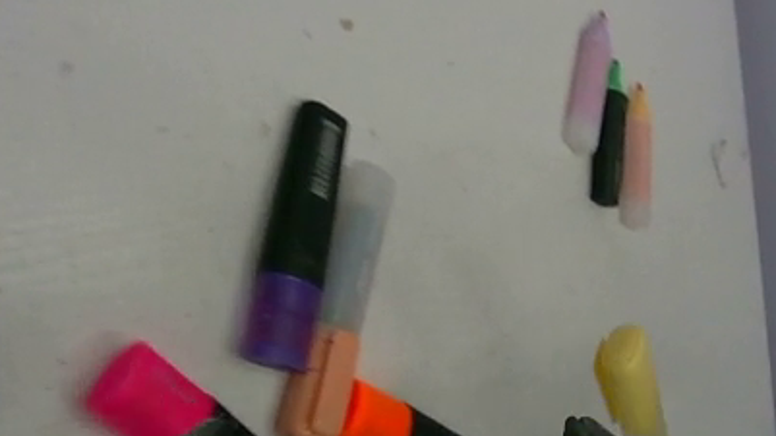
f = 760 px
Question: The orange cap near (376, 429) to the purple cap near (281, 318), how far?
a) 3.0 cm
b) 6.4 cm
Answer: b)

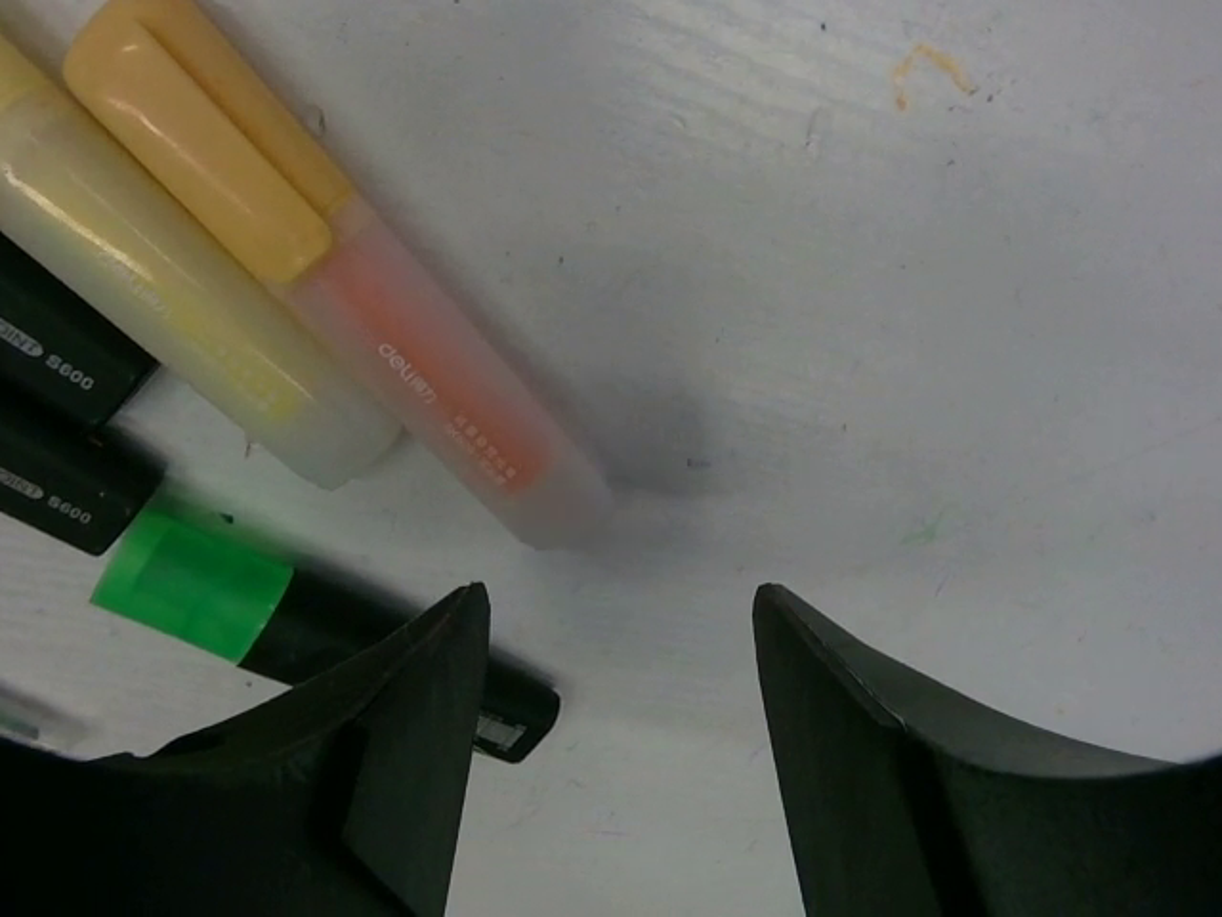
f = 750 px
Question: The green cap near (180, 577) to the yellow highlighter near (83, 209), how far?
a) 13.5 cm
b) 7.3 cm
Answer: b)

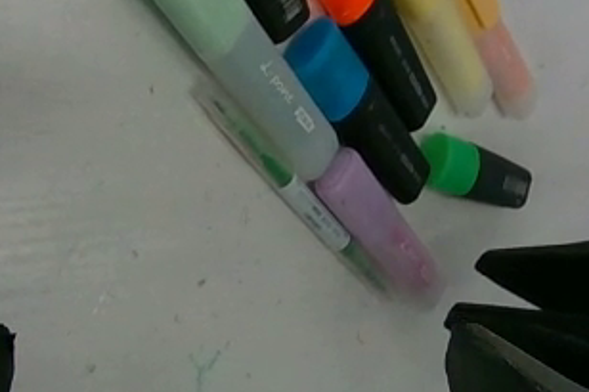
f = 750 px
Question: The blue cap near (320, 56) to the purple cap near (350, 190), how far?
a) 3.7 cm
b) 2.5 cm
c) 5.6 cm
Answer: c)

